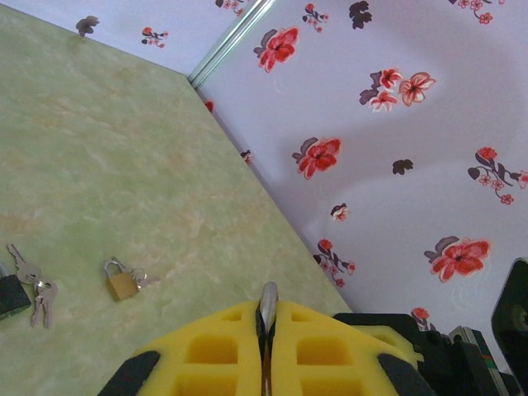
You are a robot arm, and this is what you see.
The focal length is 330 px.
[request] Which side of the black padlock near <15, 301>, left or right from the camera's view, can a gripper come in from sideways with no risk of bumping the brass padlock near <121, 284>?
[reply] left
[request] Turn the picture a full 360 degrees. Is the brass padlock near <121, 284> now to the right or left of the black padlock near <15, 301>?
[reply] right
